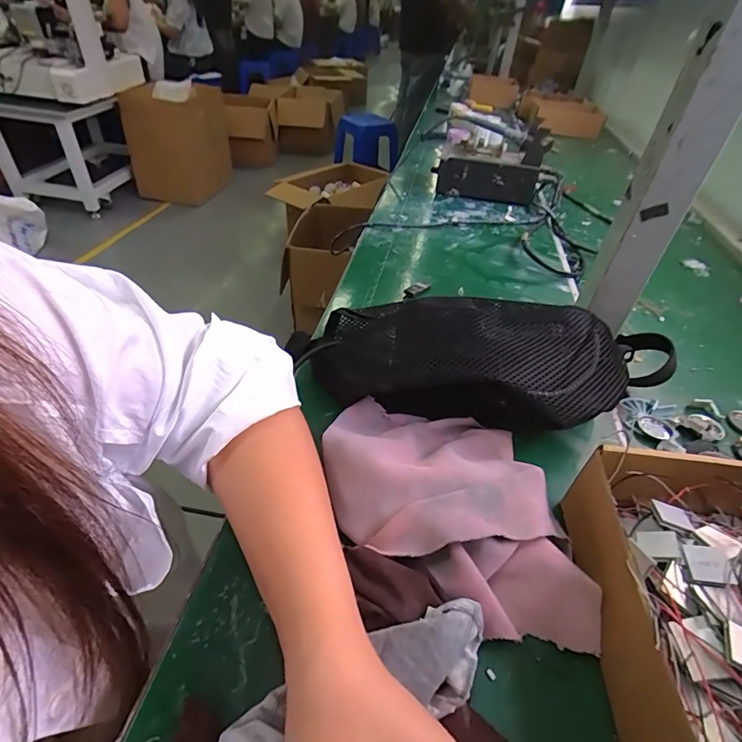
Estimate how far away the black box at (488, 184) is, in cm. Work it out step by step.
Edges: (436, 172), (536, 186)
Real size ≈ 18.5 cm
Size in the image = sqrt((536 - 436)^2 + (186 - 172)^2) = 101 px
Focal length ≈ 430 px
Distance from the camera = focal length * real size / size in the image = 430 * 18.5 / 101 = 78.8 cm
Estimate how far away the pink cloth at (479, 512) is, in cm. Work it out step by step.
Edges: (323, 432), (601, 636)
Real size ≈ 23.6 cm
Size in the image = sqrt((601 - 323)^2 + (636 - 432)^2) = 345 px
Distance from the camera = focal length * real size / size in the image = 430 * 23.6 / 345 = 29.4 cm
